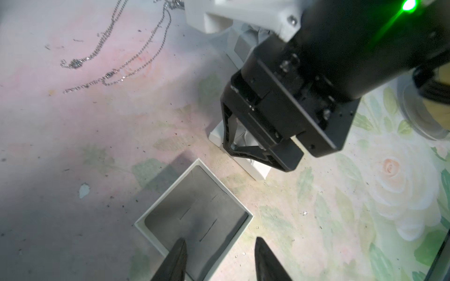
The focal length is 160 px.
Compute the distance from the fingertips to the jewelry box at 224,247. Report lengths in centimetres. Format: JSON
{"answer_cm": 4.7}

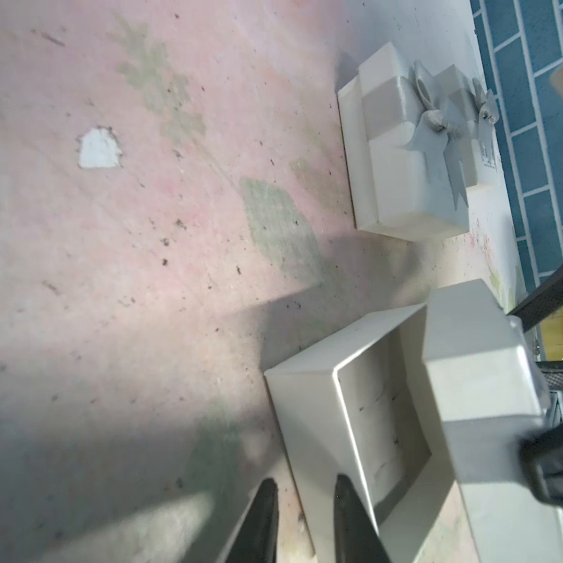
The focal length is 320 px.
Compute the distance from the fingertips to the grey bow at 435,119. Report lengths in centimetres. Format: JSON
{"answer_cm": 15.6}

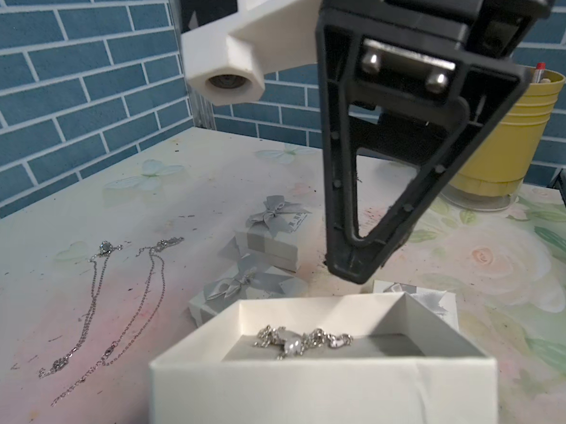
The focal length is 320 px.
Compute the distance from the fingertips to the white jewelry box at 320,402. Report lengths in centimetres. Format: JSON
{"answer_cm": 4.7}

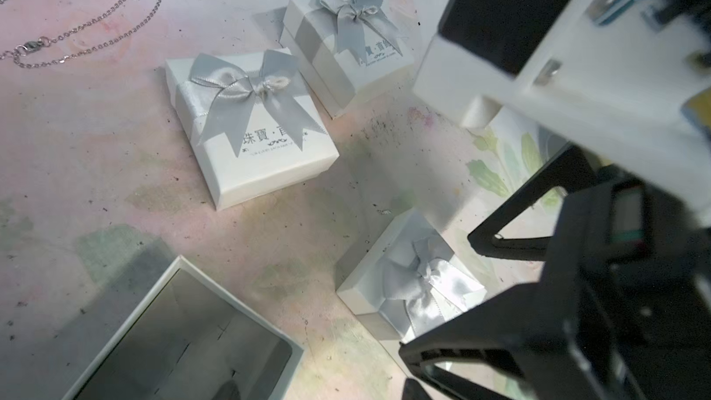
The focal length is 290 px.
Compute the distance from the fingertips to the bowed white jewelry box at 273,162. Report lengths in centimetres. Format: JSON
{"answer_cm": 9.8}

